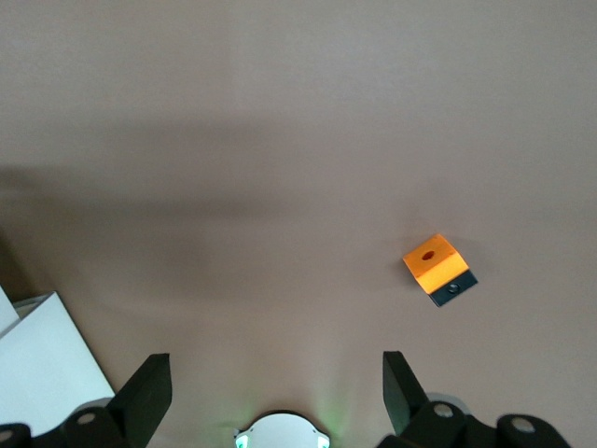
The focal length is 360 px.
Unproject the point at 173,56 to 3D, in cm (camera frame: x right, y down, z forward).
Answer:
(-17.2, -22.9, 48.6)

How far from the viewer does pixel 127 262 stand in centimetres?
59.2

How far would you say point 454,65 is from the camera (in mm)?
495

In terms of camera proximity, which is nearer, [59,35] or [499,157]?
[59,35]

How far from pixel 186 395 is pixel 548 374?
0.701 meters

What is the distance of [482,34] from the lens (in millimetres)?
481

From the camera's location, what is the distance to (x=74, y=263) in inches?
23.29

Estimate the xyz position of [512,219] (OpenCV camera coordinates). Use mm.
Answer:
(341, -9, 576)

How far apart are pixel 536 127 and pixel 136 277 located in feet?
2.192

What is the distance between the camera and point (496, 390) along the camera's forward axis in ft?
2.305

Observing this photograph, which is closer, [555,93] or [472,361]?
[555,93]

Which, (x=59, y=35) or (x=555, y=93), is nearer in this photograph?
(x=59, y=35)

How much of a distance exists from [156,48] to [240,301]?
0.404 meters

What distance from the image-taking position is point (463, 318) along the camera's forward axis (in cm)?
64.2

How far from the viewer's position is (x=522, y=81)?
503mm

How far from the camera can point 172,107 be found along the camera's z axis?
0.509 m

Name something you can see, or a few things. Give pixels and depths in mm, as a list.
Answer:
- orange block (438,269): 525 mm

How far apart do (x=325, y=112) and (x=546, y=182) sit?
36.1 cm
